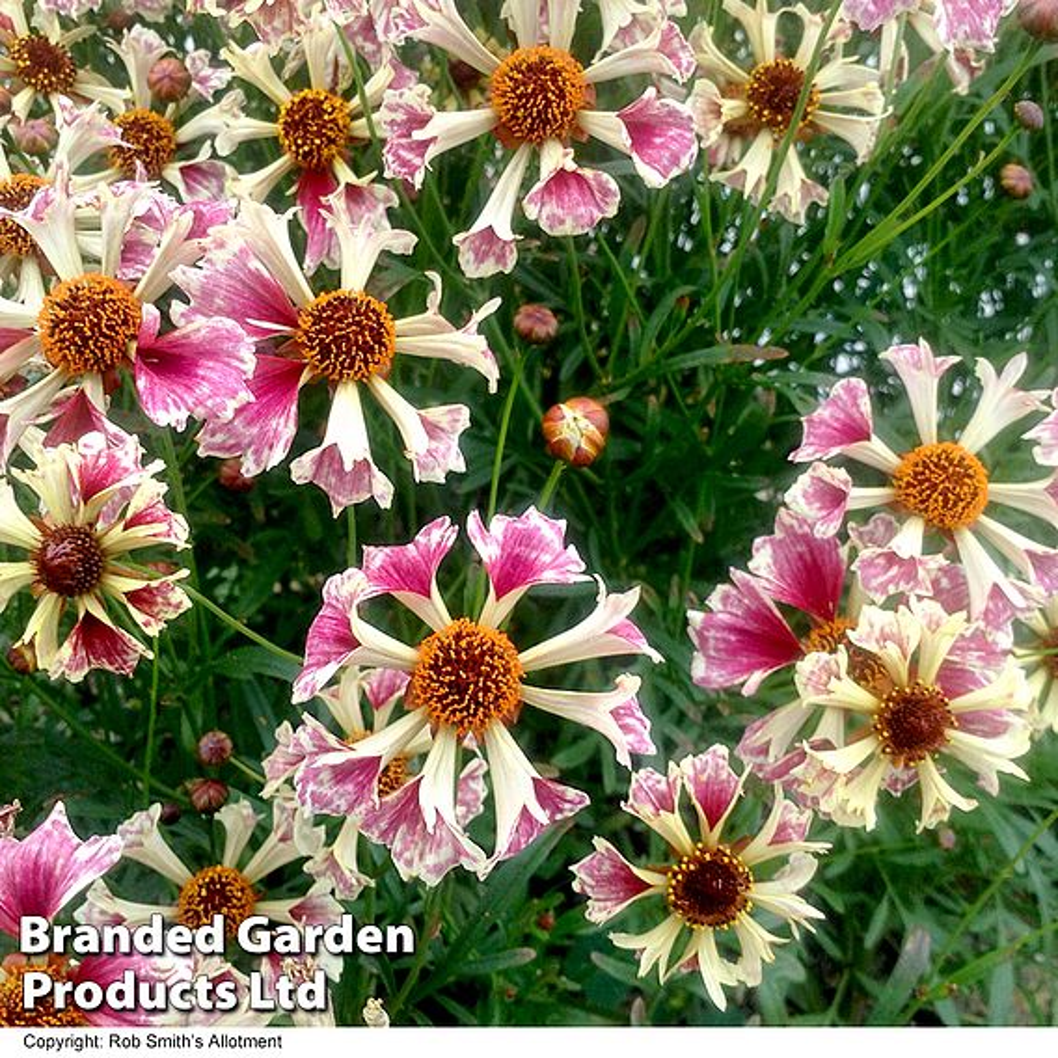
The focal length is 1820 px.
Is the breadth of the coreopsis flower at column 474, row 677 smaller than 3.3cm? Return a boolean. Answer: False
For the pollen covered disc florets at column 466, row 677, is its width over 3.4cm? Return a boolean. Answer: False
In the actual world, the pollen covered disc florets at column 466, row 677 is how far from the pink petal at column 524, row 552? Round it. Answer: Somewhere around 2cm.
